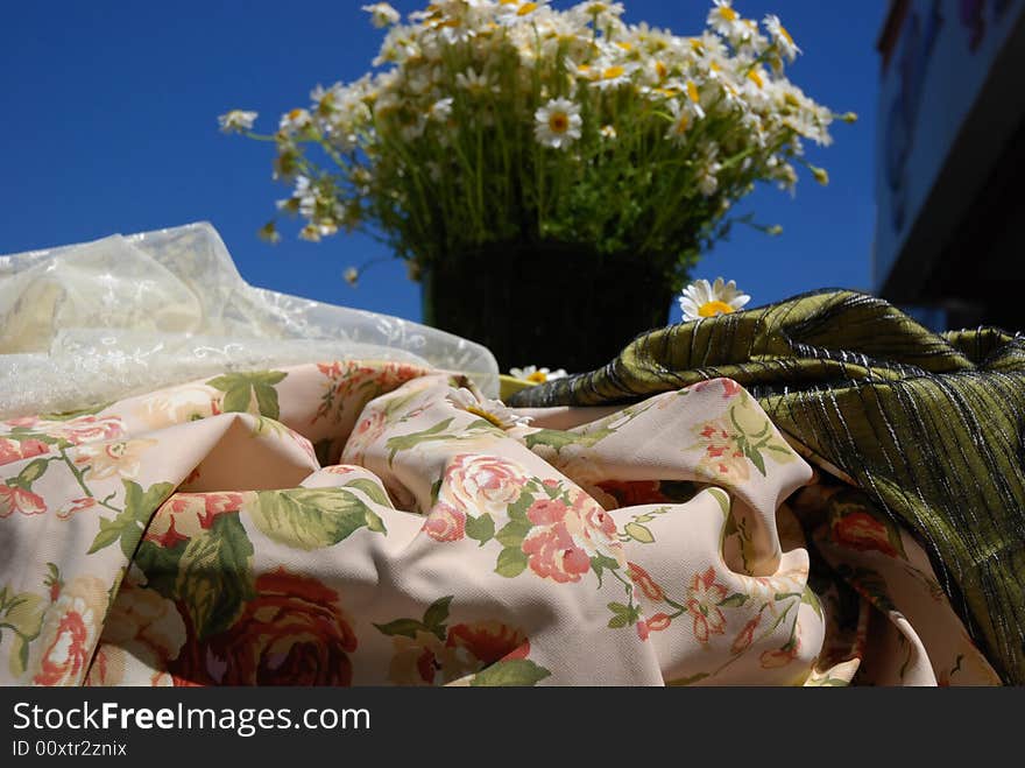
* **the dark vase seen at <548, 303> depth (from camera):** 36.6 inches.
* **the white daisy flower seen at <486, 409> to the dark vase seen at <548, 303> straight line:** 12.6 inches.
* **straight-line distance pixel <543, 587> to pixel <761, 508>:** 4.2 inches.
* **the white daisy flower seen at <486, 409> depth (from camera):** 24.2 inches.
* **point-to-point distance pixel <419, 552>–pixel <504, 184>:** 19.4 inches.
